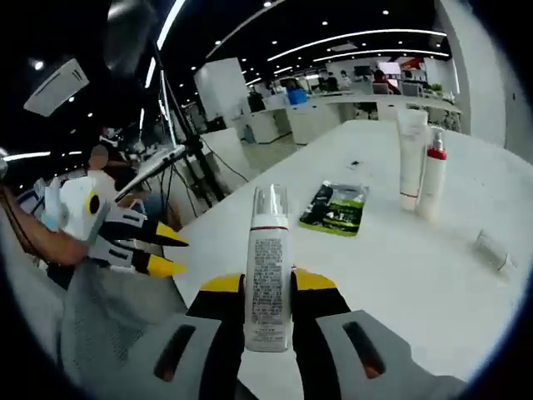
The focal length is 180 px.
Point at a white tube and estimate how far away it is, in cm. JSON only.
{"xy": [410, 162], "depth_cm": 21.8}
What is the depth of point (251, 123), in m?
3.71
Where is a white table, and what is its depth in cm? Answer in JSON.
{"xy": [391, 283], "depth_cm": 17.1}
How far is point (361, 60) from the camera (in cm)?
352.4
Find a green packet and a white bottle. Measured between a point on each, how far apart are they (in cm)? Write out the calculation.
Green packet: pixel (335, 208), depth ≈ 33.3 cm
White bottle: pixel (268, 267), depth ≈ 10.2 cm
Gap in the image plane ≈ 13.5 cm
Depth gap = 33.3 - 10.2 = 23.1 cm
Distance = √(gap in the image plane² + depth gap²) = √(13.5² + 23.1²) = 26.8 cm
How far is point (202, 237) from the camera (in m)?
0.38
